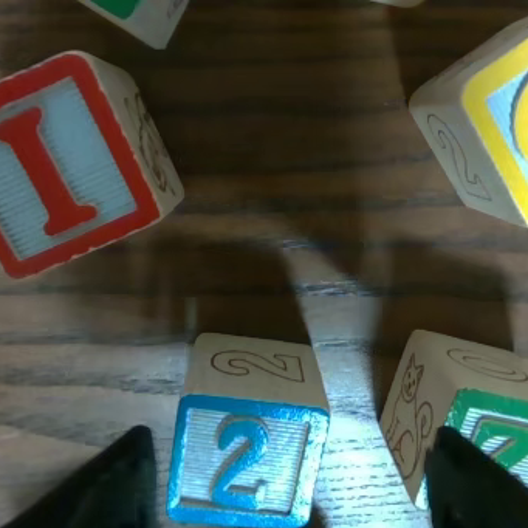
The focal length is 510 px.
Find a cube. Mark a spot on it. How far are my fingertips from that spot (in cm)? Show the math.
Where the fingertips would meet: at (282, 457), depth ≈ 9.5 cm
Cube: at (47, 147), depth ≈ 8.0 cm
Forward = object depth - fingertip depth = 8.0 - 9.5 = -1.5 cm
Right of the fingertips ≈ -3.7 cm
Down from the fingertips ≈ -5.5 cm
Total distance = √(forward² + right² + down²) = √((-1.5)² + (-3.7)² + (-5.5)²) = 6.8 cm
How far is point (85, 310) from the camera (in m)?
0.12
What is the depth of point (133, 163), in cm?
8.1
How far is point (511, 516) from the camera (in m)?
0.06
